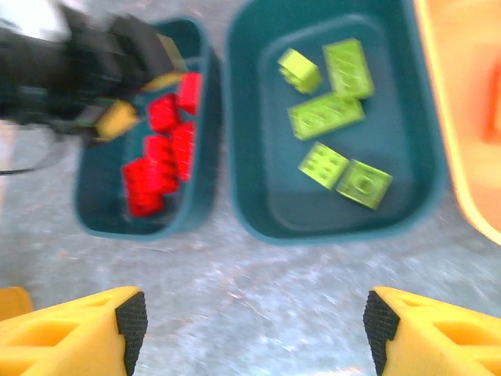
Operator: Discarding the one that sits higher in the picture, which of the slanted long green brick at [301, 74] or the olive-green lego brick at [364, 184] is kept?
Robot: the olive-green lego brick
Operator: Hand placement for shoving the olive-green lego brick at [364, 184] toward the gripper: right or left side of it, from the camera's view?
Robot: right
Operator: In a selfie-style mirrored version of this photo, is the olive-green lego brick at [364, 184] on the right side?
Robot: no
Operator: Of the right or left border of the picture, which does the orange tub at [459, 29] sit nearer to?
Robot: right
Operator: The orange tub at [459, 29] sits toward which compass direction, east or west, if this photo was taken with the camera level and looking south?
Robot: west
